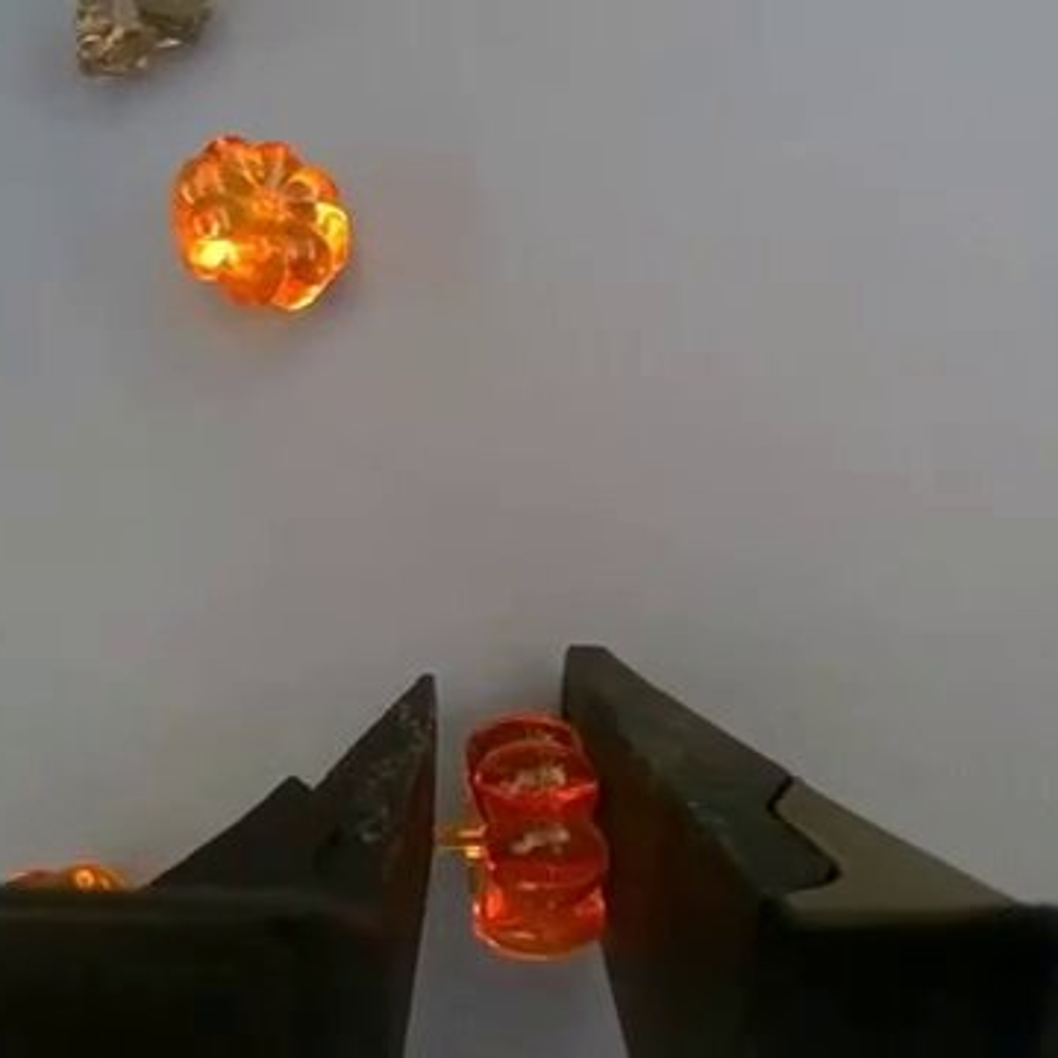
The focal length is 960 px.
In camera coordinates, the orange translucent pumpkin bead at (x=260, y=221) has a depth of 11.8 cm.
To fit around the orange translucent pumpkin bead at (x=260, y=221), the fingers should spread 2.3 cm.
